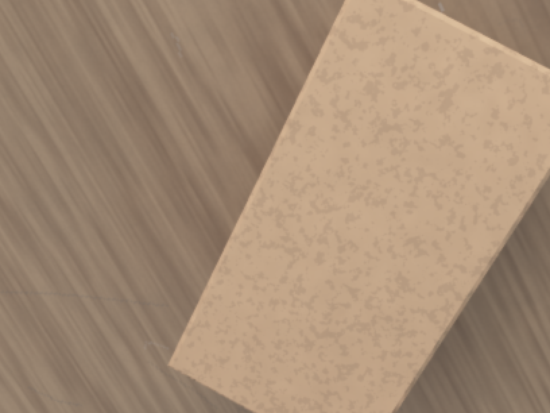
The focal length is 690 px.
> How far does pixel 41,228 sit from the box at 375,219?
Around 3.5 inches.
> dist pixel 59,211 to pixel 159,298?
About 1.2 inches apart.
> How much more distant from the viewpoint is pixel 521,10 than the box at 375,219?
0.8 inches behind.
